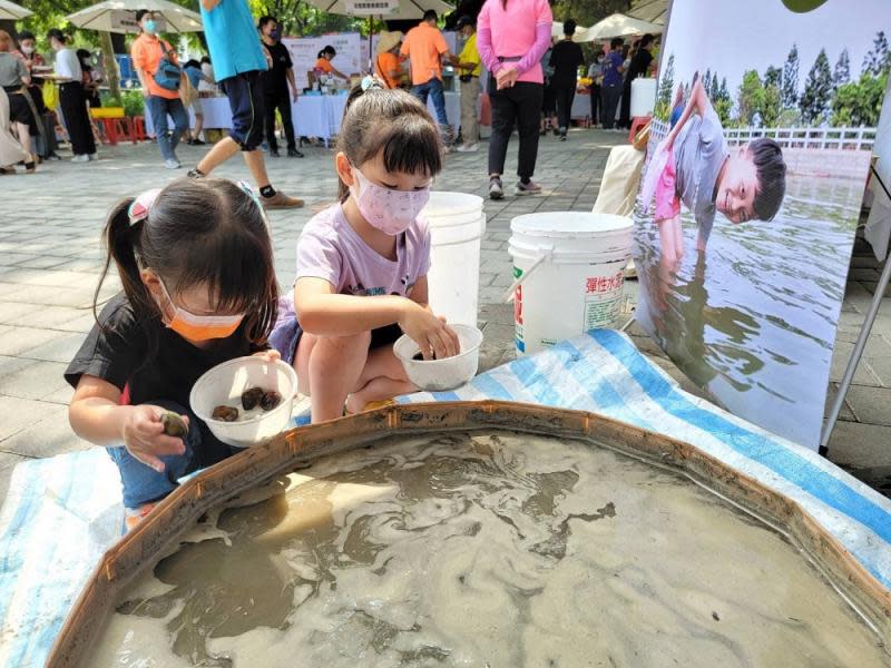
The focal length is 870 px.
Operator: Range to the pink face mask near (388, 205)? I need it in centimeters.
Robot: 148.1 centimeters
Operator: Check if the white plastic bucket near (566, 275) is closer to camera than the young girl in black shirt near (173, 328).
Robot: no
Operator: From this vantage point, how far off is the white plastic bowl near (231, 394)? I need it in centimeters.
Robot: 129.6 centimeters
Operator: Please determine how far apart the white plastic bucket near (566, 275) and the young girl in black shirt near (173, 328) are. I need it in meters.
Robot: 0.916 meters
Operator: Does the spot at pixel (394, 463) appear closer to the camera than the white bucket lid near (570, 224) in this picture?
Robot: yes
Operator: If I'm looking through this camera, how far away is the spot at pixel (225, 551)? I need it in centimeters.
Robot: 109.8 centimeters
